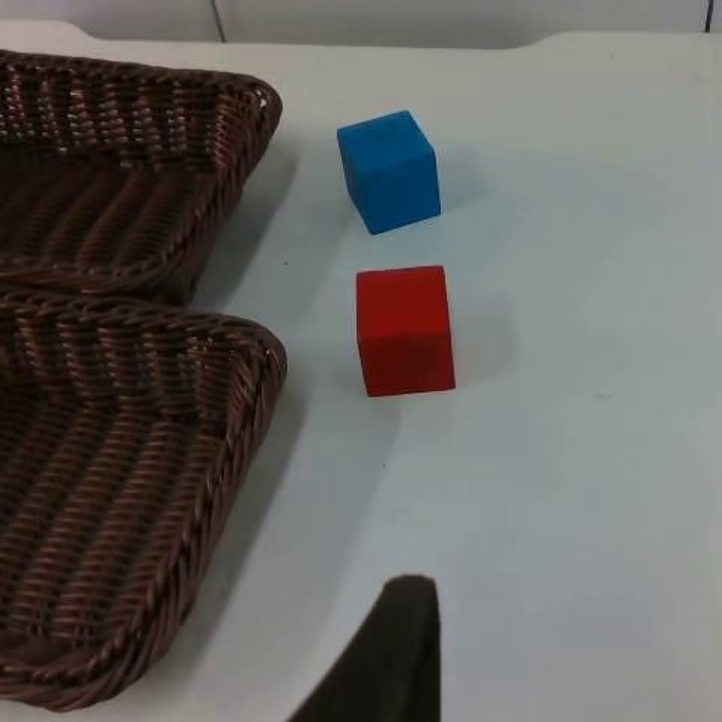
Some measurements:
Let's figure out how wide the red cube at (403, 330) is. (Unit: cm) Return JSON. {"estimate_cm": 4.8}
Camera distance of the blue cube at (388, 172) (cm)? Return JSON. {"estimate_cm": 55.1}
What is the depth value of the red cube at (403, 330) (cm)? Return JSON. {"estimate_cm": 46.3}
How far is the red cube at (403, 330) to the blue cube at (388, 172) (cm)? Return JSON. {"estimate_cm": 13.5}
